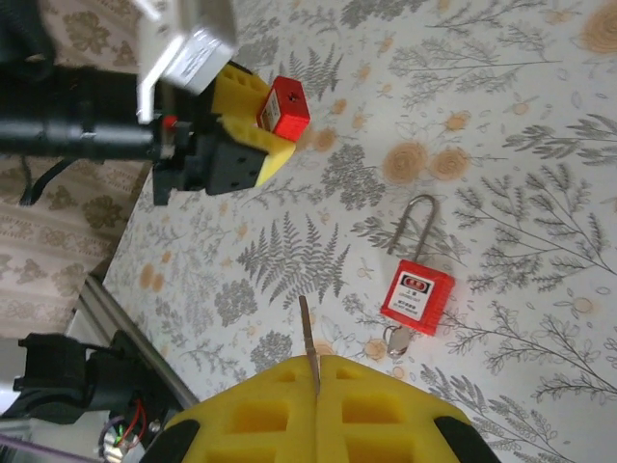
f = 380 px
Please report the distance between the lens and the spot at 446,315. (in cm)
Somewhere near 27.4 centimeters.
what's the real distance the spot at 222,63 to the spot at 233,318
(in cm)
Just about 29.1 centimeters.
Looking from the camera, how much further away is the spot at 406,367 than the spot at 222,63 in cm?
The spot at 406,367 is 8.0 centimeters farther back.
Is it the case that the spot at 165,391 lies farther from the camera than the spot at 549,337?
yes
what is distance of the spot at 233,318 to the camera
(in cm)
I'd estimate 42.1 centimeters.
